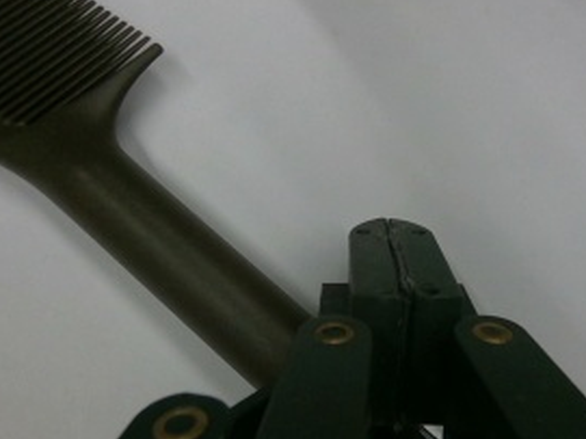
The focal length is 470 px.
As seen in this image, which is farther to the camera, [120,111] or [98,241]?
[120,111]

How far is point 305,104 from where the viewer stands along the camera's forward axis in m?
0.13

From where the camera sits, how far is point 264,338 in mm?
83

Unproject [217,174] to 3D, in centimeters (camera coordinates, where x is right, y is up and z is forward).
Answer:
(-1.9, 1.2, 12.4)

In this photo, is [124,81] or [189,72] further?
[189,72]

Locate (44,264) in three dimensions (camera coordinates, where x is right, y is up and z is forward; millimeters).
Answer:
(-58, -11, 118)

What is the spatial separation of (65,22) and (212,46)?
0.04 m

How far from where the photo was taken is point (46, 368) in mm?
111

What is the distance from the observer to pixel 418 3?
139 millimetres

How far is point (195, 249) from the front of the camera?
88mm

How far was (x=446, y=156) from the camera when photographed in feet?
0.41

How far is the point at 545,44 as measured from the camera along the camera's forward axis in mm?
134

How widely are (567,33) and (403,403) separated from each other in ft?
0.41

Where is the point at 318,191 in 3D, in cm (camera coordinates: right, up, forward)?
(0.7, 0.7, 12.2)

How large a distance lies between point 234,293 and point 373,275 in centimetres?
2.5

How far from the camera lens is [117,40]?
0.360 ft

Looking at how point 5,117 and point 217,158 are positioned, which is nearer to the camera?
point 5,117

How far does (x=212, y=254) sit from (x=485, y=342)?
0.162 ft

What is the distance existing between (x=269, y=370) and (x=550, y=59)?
4.75 inches

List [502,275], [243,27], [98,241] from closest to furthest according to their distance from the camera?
1. [98,241]
2. [502,275]
3. [243,27]

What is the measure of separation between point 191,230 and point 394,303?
0.131ft

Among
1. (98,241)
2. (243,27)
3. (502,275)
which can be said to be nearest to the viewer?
(98,241)

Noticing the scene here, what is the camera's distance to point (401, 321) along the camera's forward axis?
0.244ft
